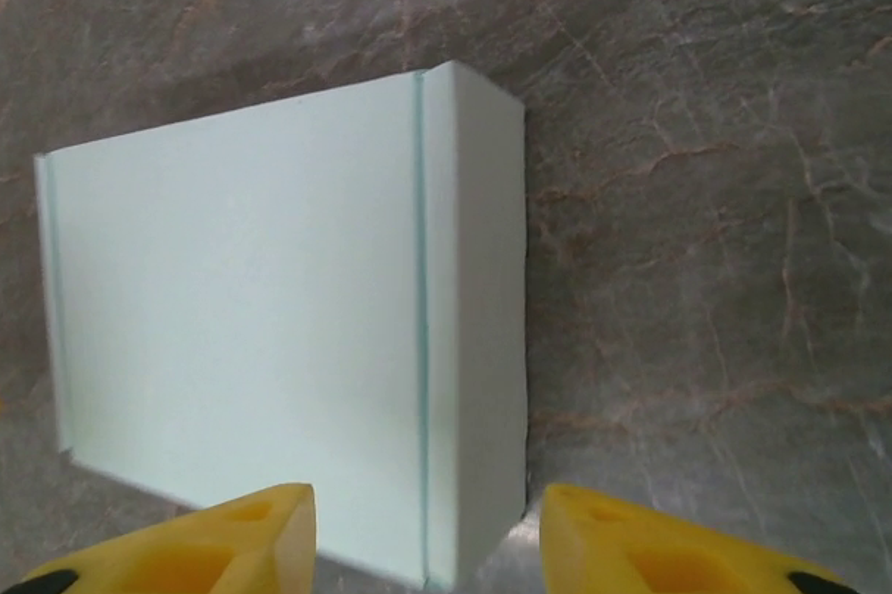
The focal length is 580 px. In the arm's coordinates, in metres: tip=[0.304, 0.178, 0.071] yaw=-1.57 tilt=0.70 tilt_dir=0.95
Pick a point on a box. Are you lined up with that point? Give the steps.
Box: at (246, 313)
Spot straight below the gripper: (560, 424)
Offset right in the image ≈ -0.062 m
Offset up in the image ≈ 0.028 m
Image right, in the arm's axes = (cos(yaw), sin(yaw)) = (cos(-1.57), sin(-1.57)) = (0.001, -1.000)
Image up, in the arm's axes = (-sin(yaw), cos(yaw)) = (1.000, 0.001)
Move = offset right × image right + offset up × image up = -0.062 × (0.001, -1.000) + 0.028 × (1.000, 0.001) = (0.028, 0.062) m
Goal = tip + move = (0.304, 0.178) + (0.028, 0.062) = (0.332, 0.240) m
Length of the move = √(0.028² + 0.062²) = 0.068 m
Lined up (within 0.02 m)? 0.068 ≥ 0.02, so no
